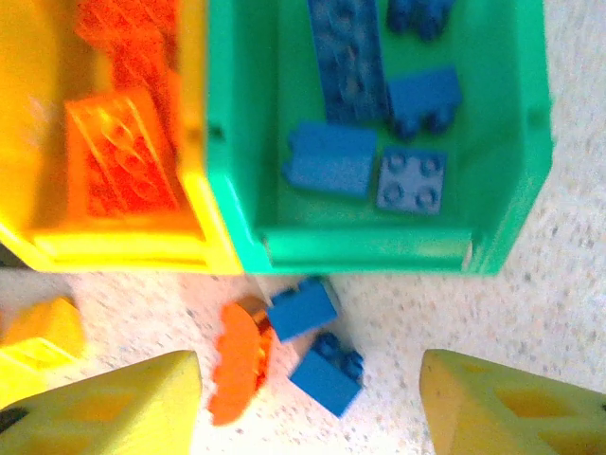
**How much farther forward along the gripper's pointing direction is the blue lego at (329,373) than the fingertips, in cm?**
6.0 cm

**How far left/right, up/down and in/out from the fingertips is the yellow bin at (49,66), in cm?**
14.1 cm left; 6.4 cm up; 15.1 cm forward

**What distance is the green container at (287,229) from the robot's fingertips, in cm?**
8.3 cm

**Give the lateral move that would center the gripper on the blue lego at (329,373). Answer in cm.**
1.0 cm right

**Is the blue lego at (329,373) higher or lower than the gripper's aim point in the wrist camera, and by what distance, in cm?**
6.7 cm down

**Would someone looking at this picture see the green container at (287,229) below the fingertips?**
no

